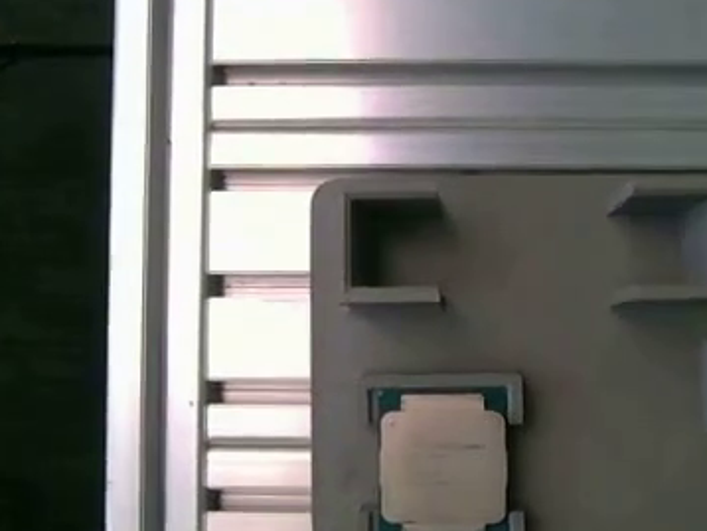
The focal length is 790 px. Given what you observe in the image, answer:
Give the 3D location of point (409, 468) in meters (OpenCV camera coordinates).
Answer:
(0.019, 0.069, 0.263)

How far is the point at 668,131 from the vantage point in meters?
0.286

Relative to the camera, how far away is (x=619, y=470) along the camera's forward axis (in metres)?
0.270

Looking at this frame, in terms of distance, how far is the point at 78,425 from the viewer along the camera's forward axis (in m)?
1.150

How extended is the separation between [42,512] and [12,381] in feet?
0.630

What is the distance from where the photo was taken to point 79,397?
1.154 meters

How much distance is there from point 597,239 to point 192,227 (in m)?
0.150

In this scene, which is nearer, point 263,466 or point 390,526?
point 390,526

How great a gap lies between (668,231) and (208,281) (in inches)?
6.74

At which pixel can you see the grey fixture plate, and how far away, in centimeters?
(630, 419), 27.1 centimeters

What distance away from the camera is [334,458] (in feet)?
0.921

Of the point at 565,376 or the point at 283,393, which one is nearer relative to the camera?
the point at 565,376

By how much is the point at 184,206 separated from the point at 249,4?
0.081m

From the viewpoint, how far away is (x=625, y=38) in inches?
11.43

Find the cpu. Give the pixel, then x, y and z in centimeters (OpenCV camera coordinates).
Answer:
[441, 462], at (3.0, 6.7, 26.2)

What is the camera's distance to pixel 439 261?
28.4cm

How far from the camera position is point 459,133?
0.295 m

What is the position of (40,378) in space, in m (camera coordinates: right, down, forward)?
(-0.448, 0.164, 1.164)
